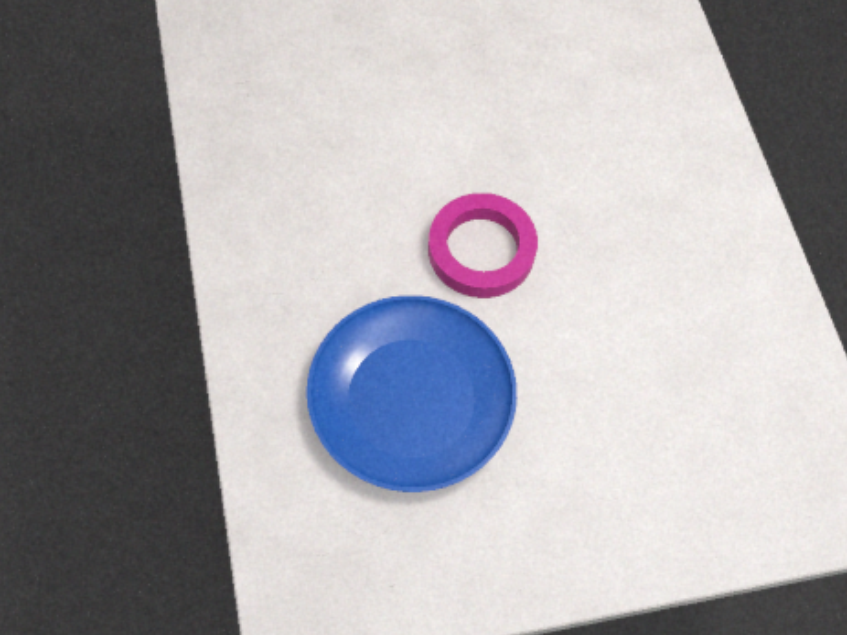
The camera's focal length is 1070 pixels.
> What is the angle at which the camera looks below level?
approximately 65 deg
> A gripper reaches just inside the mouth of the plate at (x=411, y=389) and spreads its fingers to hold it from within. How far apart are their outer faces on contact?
approximately 19.8 centimetres
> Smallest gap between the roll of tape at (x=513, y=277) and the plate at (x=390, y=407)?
approximately 2.5 centimetres
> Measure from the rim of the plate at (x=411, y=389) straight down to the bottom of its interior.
approximately 2.2 centimetres
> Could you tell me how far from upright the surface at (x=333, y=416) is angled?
approximately 67 deg
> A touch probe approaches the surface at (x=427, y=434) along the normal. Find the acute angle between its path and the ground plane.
approximately 90 deg
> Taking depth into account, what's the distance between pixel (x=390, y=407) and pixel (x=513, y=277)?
approximately 18.6 centimetres
